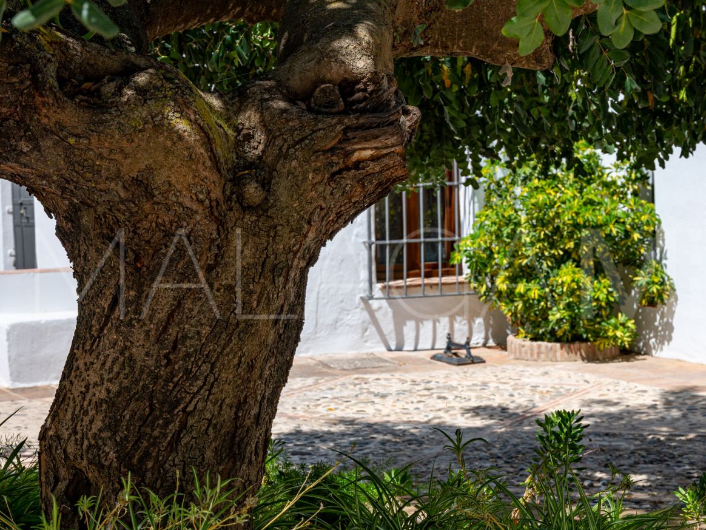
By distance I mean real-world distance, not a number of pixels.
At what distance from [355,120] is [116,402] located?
1004 mm

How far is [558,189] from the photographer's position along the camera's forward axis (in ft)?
34.5

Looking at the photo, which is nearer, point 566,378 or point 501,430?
point 501,430

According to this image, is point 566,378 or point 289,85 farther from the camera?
point 566,378

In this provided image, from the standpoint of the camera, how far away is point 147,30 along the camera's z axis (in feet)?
11.8

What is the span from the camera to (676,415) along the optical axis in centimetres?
769

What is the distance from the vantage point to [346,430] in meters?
7.45

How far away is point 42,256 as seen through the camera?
12.1 metres

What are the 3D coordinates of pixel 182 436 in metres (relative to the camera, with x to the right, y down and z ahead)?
(-0.47, 0.47, 3.04)

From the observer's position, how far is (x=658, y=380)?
30.4 ft

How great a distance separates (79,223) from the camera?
2.99 metres

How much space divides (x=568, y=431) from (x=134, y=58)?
1943 mm

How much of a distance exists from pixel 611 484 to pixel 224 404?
1.85m

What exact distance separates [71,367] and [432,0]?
5.15ft

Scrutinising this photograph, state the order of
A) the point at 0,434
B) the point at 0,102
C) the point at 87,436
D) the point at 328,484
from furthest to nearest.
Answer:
1. the point at 0,434
2. the point at 328,484
3. the point at 87,436
4. the point at 0,102

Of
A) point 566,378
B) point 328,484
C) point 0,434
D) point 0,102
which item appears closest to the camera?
point 0,102

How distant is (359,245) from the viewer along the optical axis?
451 inches

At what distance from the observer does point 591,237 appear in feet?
34.4

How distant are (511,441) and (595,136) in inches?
88.4

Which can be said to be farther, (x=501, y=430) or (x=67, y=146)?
(x=501, y=430)

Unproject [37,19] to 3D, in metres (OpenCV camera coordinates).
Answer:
(-0.38, -0.30, 1.35)

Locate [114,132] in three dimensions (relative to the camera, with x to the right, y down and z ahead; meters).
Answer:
(-0.56, -0.31, 2.63)

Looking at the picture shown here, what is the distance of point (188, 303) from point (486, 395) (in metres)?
6.11
